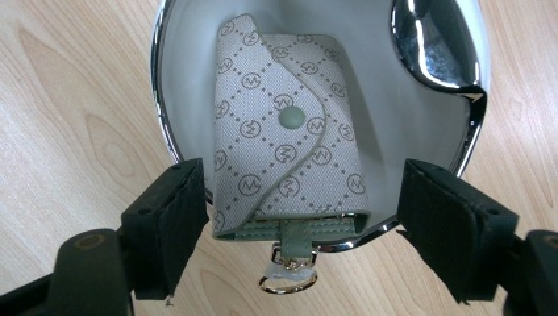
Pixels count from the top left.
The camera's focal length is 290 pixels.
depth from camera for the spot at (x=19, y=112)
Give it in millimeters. 166 mm, roughly.
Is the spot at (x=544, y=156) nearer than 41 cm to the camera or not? Yes
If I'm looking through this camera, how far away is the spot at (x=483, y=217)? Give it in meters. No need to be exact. It's roughly 0.06 m from the lens.
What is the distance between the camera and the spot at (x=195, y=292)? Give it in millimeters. Roughly 201 mm from the viewpoint.
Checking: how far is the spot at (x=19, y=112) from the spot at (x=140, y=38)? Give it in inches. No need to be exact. It comes to 3 in.
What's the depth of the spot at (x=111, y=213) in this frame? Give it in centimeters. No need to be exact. The depth is 18 cm.
